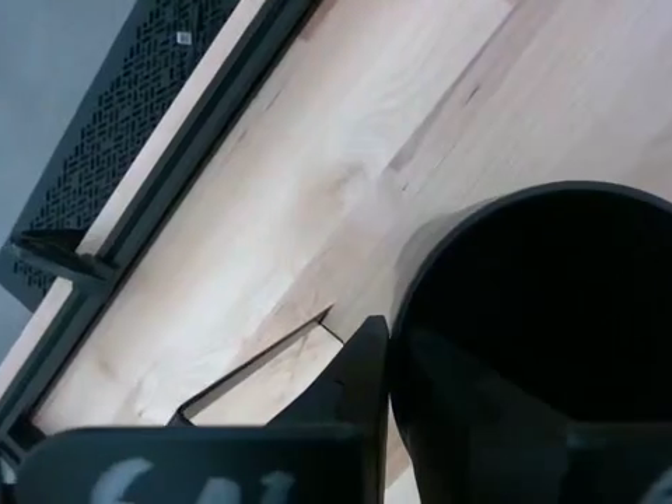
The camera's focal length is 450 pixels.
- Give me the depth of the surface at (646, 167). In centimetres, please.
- 20.0 cm
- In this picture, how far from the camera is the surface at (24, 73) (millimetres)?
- 1341 mm
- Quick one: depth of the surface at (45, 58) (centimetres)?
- 131.9 cm
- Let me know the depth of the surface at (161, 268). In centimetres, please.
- 31.3 cm
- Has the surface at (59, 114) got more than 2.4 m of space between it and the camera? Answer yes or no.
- no
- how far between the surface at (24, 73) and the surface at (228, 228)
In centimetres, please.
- 143.1 cm
